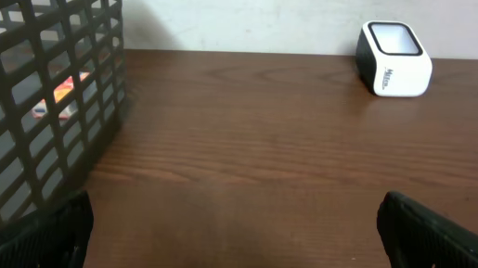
Along the tool axis, the scanner sits beyond the tool tip by 36.5 cm.
The lateral shift required before the jaws line up with the scanner is 24.3 cm right.
